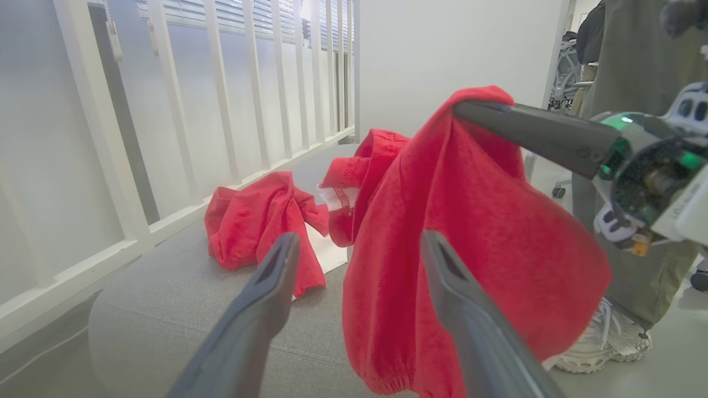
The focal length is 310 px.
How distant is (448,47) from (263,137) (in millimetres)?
873

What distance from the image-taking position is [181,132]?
0.788m

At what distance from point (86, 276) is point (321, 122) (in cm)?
110.3

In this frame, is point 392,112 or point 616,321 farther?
point 392,112

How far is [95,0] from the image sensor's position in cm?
56.5

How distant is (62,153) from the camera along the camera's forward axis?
681mm

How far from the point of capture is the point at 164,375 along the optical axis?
1.309 ft

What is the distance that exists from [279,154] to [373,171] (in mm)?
1094

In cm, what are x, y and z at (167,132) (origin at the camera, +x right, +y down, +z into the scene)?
(-49.6, -17.7, 82.0)

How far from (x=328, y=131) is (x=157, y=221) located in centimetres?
94.0

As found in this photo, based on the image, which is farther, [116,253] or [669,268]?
[116,253]

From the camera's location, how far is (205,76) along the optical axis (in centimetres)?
85.7

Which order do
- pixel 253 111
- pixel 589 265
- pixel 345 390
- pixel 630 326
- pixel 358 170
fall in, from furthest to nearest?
1. pixel 253 111
2. pixel 630 326
3. pixel 345 390
4. pixel 358 170
5. pixel 589 265

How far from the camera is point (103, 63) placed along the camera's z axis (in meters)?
0.622

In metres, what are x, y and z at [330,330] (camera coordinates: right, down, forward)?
(-0.027, 0.149, 0.348)

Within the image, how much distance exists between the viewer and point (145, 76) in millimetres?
738

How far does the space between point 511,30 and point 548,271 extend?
1384mm

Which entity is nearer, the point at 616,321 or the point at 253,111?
the point at 616,321

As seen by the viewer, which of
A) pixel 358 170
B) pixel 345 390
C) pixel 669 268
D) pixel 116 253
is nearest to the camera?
pixel 358 170

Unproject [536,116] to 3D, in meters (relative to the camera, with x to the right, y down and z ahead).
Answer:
(0.083, -0.038, 0.135)

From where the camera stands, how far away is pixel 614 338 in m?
0.596

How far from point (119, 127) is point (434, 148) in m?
0.802

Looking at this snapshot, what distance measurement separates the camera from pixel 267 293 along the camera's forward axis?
80 millimetres
